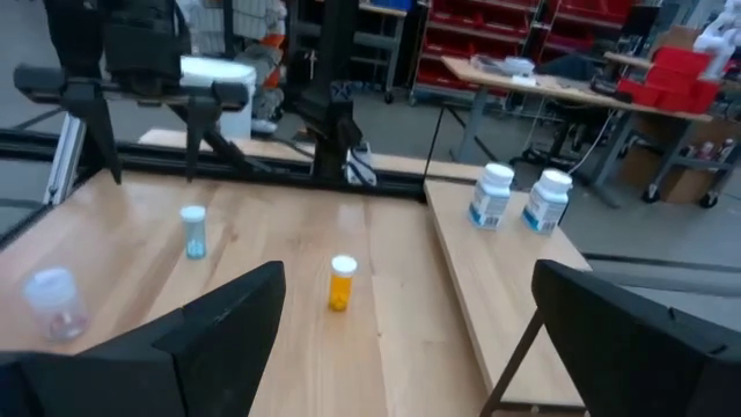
Question: Are both of these false from the camera's view: 'the white bottle located at (x=488, y=207) is left of the gripper' and 'the gripper is right of the white bottle located at (x=488, y=207)'?
Answer: yes

Question: Would pushing the small orange bottle located at (x=343, y=262) toward the gripper mean moving it leftward in the camera's view?
Answer: no

Question: Suppose the white bottle located at (x=488, y=207) was accidentally set down in the white cap located at (x=191, y=212)'s spot. To return it, should it go right or left in this view?
Answer: right

Question: If the white cap located at (x=191, y=212) were pushed directly away from the small orange bottle located at (x=343, y=262), would it move to the left or right in the image?
Answer: left

